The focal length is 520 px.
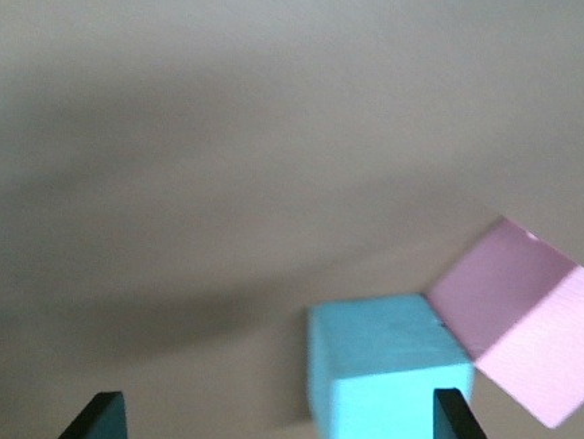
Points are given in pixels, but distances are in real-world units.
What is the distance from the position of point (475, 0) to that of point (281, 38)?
8.6 cm

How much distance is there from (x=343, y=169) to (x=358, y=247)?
0.134 ft

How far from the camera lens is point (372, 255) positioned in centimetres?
25.7

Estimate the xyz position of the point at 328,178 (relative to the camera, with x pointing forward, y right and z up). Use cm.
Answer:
(24.0, 1.7, 1.9)

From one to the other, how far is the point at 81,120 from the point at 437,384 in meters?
0.18

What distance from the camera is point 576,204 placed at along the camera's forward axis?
263 mm

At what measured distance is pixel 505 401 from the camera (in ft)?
0.99

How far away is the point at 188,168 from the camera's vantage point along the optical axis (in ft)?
0.75

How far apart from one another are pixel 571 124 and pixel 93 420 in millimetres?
238

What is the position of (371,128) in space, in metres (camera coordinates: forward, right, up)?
(0.234, 0.036, 0.041)

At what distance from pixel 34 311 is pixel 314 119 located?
0.505ft

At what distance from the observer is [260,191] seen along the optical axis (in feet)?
0.78

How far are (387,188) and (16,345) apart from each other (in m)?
0.19

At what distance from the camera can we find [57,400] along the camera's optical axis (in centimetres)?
26.0

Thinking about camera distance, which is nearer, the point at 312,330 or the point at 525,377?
the point at 525,377

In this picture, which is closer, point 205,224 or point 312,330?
point 205,224

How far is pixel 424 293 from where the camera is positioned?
0.27m

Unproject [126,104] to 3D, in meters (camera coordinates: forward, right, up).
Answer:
(0.217, -0.068, 0.047)

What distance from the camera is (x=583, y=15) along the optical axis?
229 millimetres

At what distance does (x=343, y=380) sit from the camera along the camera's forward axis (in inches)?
8.26

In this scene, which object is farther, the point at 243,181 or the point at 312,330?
the point at 312,330
